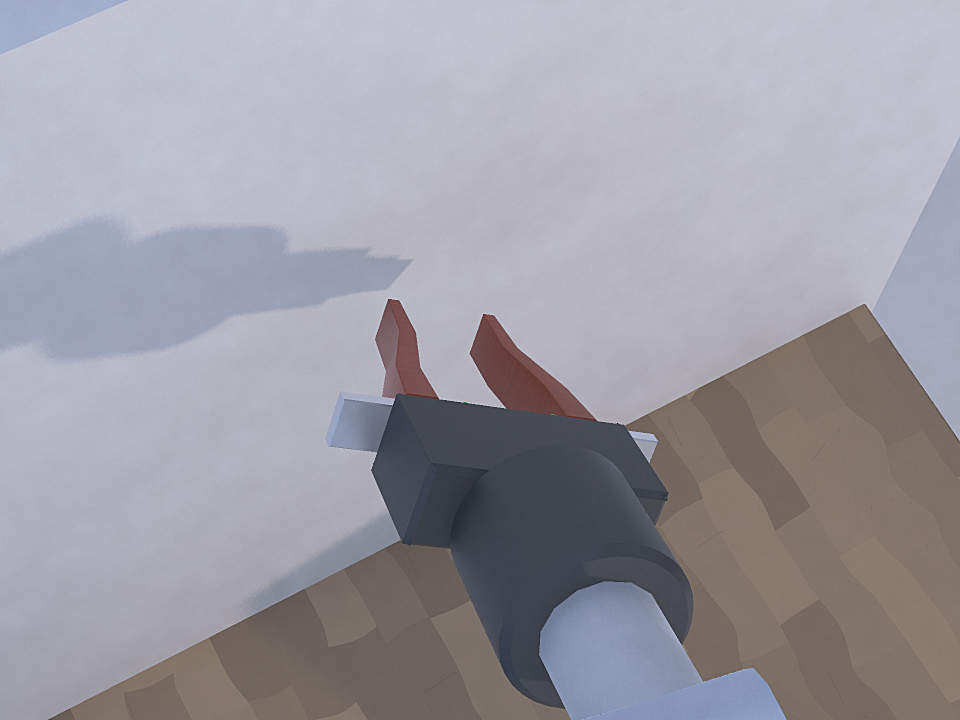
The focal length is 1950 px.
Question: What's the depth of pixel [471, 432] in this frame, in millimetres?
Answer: 658 mm.

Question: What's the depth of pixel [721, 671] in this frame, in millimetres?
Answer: 1078 mm.

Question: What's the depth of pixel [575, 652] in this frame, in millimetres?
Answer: 574 mm.

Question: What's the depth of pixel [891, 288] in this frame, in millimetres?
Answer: 1913 mm.

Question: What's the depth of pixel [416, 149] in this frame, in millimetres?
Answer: 711 mm.

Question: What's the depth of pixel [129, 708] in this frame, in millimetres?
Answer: 1060 mm.

